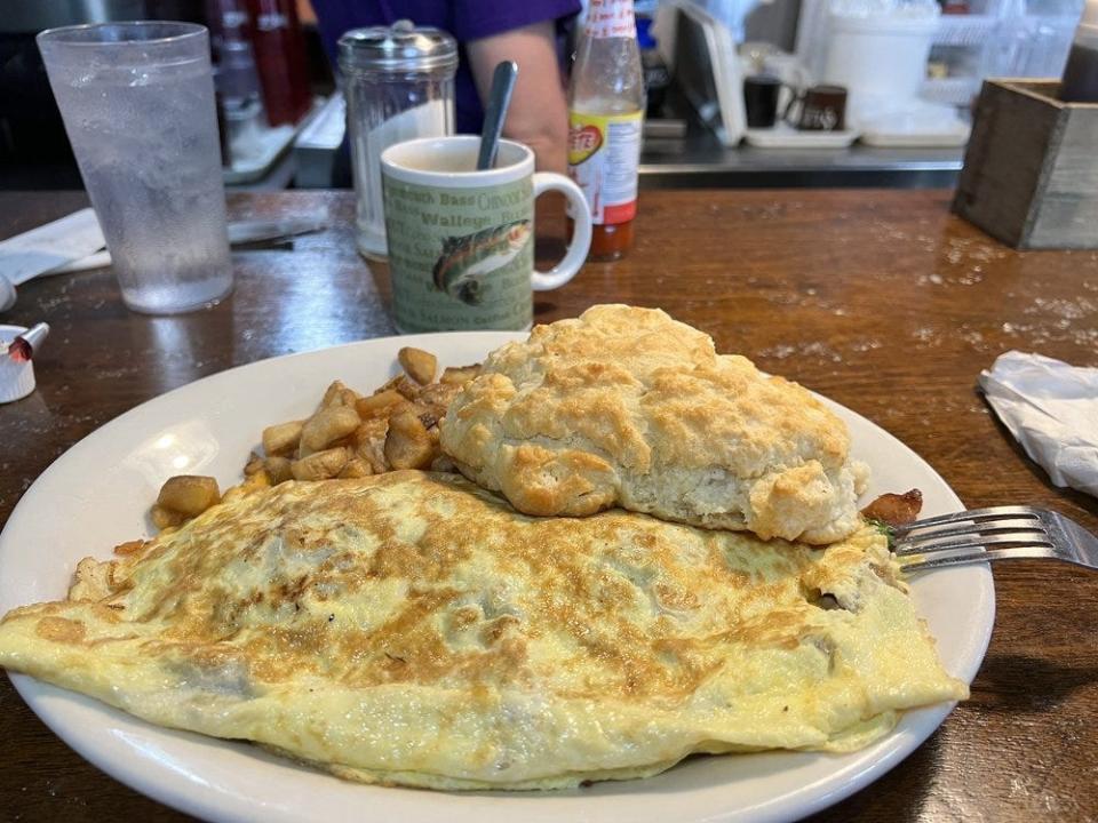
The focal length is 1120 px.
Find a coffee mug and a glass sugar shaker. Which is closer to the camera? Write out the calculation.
Coffee mug: at (470, 233), depth ≈ 52.9 cm
Glass sugar shaker: at (391, 106), depth ≈ 66.6 cm
Compare the depths: 52.9 < 66.6
Closer: coffee mug
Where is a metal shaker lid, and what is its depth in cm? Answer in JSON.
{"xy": [398, 49], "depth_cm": 64.1}
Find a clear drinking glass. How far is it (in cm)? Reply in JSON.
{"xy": [148, 154], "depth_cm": 56.8}
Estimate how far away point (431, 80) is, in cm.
66.0
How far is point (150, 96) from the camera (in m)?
0.555
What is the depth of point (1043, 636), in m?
0.405
